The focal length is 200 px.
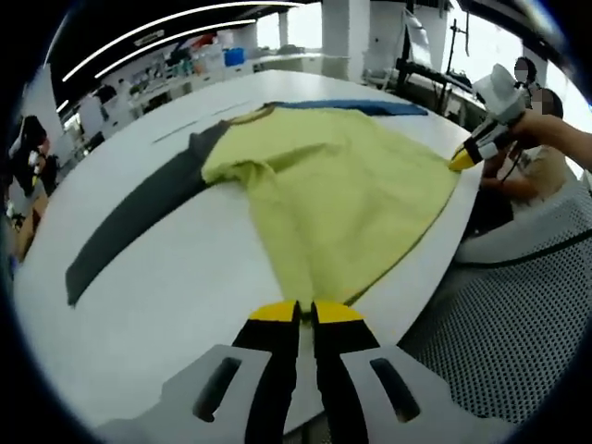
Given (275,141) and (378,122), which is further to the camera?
(378,122)

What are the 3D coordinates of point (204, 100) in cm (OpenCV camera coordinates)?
(-36.9, -43.9, 56.5)

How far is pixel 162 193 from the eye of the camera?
0.228 m

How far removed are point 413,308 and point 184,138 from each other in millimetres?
484

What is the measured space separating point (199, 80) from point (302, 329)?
2496 mm

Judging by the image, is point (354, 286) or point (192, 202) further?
point (192, 202)

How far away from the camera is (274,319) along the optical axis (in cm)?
8.8

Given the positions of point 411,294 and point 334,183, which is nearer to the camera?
point 411,294

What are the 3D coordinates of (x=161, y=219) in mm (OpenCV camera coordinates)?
(-178, 2, 198)

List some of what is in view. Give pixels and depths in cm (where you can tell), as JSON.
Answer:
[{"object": "white table", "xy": [156, 295], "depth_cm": 13.6}, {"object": "grey sleeve", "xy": [129, 222]}, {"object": "blue sleeve", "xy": [369, 107], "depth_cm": 38.6}]

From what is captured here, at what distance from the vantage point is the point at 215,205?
8.17 inches

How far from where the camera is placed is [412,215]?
190 mm

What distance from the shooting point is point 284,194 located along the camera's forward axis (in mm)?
209

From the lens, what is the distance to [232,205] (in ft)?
0.675

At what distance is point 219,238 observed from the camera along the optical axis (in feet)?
0.586

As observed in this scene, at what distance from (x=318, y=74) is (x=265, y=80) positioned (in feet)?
8.190

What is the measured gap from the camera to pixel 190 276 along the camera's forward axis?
0.151 metres

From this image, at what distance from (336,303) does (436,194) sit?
0.202 metres
